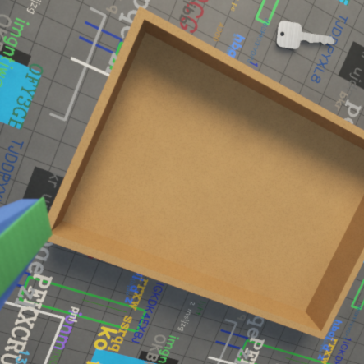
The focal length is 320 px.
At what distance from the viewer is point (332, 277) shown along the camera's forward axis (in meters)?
0.300

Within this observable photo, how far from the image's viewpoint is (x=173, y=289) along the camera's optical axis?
30.6 centimetres

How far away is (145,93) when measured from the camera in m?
0.273

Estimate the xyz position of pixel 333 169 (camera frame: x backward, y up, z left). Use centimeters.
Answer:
(-29.6, 1.2, -14.5)

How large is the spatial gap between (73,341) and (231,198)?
0.193 metres

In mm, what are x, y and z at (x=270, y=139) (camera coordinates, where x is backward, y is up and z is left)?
(-287, 39, -81)

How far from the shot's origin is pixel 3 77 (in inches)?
10.48

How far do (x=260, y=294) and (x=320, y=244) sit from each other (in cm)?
7.8

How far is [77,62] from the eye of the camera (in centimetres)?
26.8

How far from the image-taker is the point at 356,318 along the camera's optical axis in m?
0.329

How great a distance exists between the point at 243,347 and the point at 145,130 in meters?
0.234

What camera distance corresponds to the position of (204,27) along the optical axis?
27.0cm

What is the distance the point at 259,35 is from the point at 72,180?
0.196 m

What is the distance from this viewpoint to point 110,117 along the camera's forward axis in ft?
0.898

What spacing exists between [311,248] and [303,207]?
4.3cm

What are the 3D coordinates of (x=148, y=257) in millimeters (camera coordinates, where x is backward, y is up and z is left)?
(-285, -65, 28)

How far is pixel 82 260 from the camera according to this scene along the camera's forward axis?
11.62 inches
